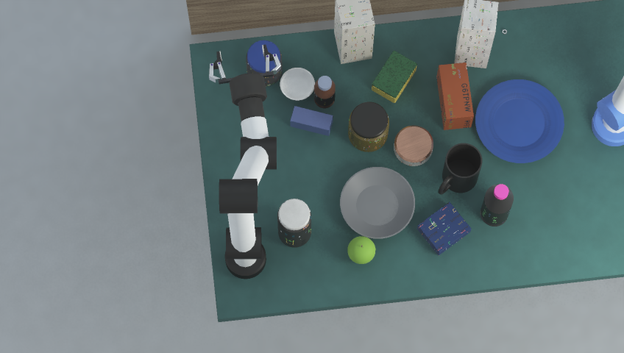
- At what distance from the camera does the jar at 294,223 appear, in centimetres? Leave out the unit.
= 399
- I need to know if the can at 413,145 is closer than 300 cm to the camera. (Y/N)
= N
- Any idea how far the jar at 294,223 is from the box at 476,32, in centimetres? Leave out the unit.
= 56
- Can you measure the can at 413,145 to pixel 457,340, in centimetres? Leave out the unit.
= 91
